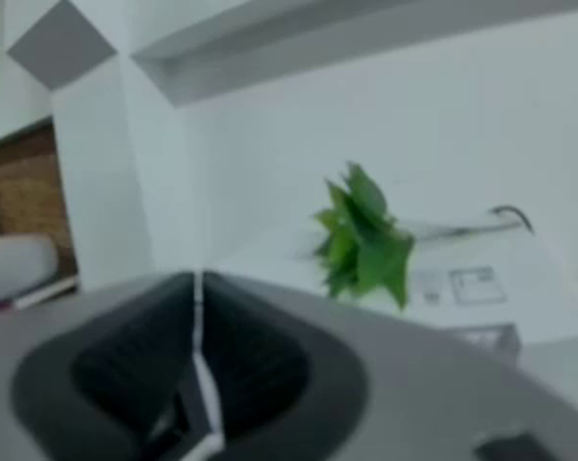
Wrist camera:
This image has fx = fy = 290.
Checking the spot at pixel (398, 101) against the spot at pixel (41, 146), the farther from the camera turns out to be the spot at pixel (41, 146).
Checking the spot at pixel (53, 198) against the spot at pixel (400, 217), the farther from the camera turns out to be the spot at pixel (53, 198).
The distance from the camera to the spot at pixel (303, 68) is 63cm.
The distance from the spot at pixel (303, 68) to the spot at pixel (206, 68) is 28cm.
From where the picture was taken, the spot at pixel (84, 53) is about 54cm away.
